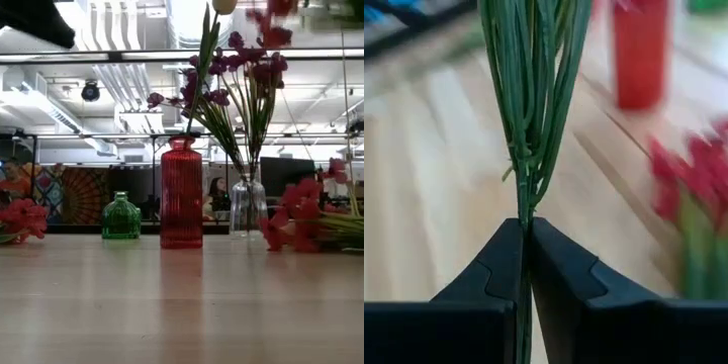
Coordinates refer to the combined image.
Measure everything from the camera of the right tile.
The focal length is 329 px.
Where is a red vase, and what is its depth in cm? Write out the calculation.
Pixel: (638, 51)
Edge pixels: (612, 56), (667, 56)
Size in pixels = 667 - 612 = 55 px
True size ≈ 5.0 cm
Depth = focal length × true size / size in pixels = 329 × 5.0 / 55 = 29.9 cm
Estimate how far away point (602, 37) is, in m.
0.462
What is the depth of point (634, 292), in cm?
6.0
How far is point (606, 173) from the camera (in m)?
0.310
